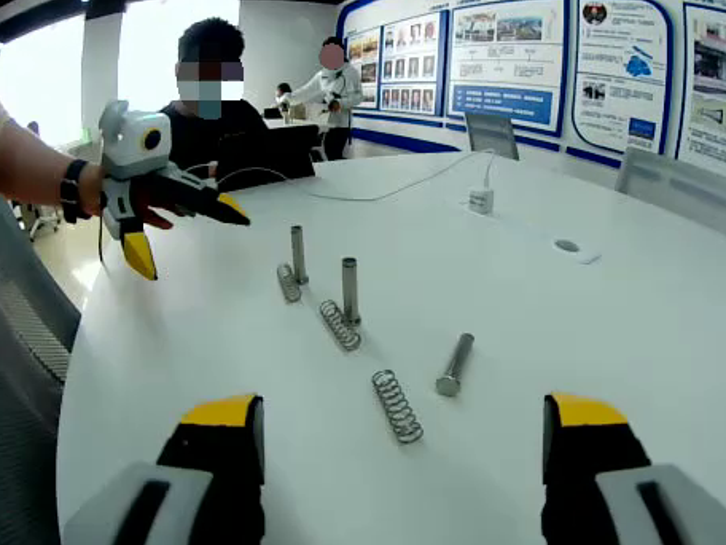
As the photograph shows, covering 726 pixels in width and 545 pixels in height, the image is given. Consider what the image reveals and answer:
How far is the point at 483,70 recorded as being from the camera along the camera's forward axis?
220.0 cm

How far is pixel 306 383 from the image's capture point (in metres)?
0.22

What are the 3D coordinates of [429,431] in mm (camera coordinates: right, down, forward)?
(37, 96, 184)

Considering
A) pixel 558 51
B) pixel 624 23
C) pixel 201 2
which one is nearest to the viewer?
pixel 624 23

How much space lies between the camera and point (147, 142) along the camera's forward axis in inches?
9.82

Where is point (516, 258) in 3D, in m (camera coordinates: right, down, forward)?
(0.187, -0.014, 0.382)

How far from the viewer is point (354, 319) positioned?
27.7cm

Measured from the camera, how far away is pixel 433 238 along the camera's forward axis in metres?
0.44

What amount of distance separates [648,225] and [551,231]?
299 millimetres

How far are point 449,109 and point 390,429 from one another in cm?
299.8

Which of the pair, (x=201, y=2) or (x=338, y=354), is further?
(x=201, y=2)

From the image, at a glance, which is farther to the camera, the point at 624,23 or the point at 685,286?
the point at 624,23

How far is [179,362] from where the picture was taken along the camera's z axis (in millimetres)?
228

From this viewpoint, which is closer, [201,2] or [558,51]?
[558,51]

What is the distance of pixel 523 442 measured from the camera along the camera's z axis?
0.17 m

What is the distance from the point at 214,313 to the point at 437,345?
7.77 inches

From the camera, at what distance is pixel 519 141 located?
2.14 metres

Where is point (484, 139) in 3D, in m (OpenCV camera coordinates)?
(0.728, -0.803, 1.825)

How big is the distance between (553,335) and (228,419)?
0.855ft

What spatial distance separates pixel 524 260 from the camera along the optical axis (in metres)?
0.38

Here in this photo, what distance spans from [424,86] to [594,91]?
1.74 m

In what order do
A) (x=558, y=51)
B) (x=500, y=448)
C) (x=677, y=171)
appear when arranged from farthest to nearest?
(x=558, y=51)
(x=677, y=171)
(x=500, y=448)

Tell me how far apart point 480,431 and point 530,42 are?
100.77 inches
